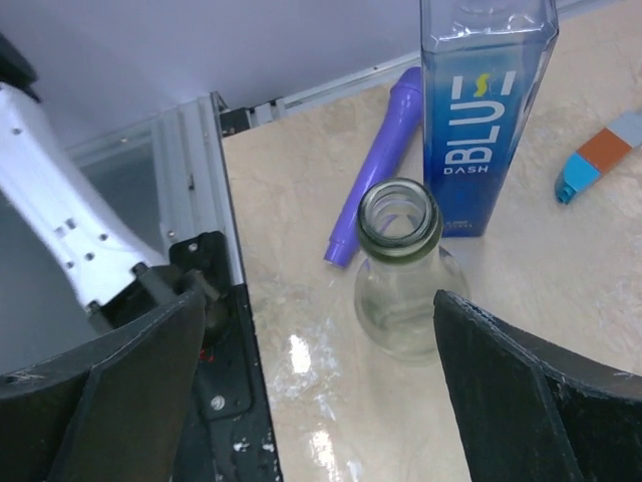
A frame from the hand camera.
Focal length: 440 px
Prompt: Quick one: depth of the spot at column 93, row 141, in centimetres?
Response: 59.6

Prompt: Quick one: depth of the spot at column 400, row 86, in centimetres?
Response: 47.0

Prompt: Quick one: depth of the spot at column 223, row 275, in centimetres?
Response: 48.4

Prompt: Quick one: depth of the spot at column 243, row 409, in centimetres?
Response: 43.2

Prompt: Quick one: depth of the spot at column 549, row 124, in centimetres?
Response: 46.6

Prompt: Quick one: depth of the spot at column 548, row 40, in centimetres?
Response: 19.7

